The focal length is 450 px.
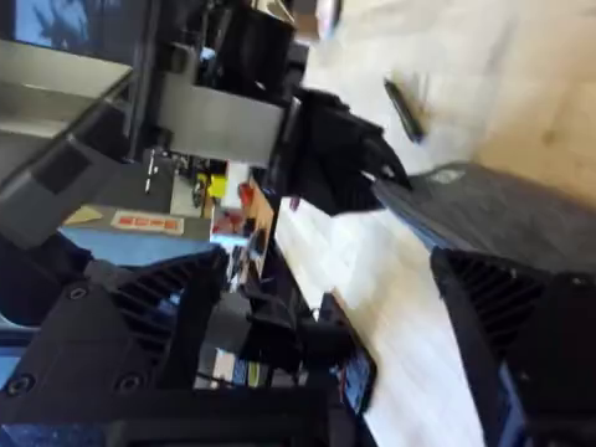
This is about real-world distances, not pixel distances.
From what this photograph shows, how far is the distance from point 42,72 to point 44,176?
586.4cm

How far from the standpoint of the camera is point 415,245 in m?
0.487

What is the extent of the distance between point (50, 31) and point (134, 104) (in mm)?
5681

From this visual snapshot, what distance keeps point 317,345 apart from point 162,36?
41.1cm

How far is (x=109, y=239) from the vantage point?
340.9cm

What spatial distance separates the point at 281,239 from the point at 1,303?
2.156 feet

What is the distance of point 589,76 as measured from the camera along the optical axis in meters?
0.292

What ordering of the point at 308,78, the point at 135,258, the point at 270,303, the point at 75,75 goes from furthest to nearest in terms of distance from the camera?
the point at 75,75 > the point at 135,258 > the point at 308,78 > the point at 270,303

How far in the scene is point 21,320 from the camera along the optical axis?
1.594ft

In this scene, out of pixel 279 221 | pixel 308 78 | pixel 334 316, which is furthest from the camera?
pixel 279 221

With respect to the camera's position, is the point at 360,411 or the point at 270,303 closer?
the point at 360,411

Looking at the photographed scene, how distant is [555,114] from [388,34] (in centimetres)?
35.2

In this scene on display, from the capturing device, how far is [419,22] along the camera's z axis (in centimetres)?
53.2

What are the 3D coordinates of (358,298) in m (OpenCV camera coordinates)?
(0.082, 0.103, 0.617)

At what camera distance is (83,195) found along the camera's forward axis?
1.526ft

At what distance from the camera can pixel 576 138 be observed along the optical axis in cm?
29.8

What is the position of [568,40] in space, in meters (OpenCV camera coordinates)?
(0.193, -0.132, 0.312)

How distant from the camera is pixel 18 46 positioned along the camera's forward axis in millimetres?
5239

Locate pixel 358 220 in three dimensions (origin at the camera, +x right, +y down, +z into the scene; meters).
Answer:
(0.087, -0.005, 0.648)

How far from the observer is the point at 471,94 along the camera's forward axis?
0.419 meters

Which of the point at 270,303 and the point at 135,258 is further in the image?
the point at 135,258

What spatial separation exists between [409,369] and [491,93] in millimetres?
287

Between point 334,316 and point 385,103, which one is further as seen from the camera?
point 334,316
